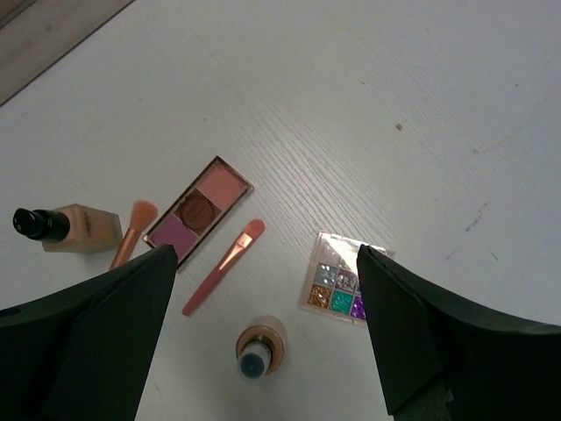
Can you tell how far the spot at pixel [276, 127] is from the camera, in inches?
About 13 in.

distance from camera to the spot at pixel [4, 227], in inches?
It's 13 in away.

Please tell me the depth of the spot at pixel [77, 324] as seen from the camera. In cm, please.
8 cm, roughly.

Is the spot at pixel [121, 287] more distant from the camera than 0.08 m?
yes

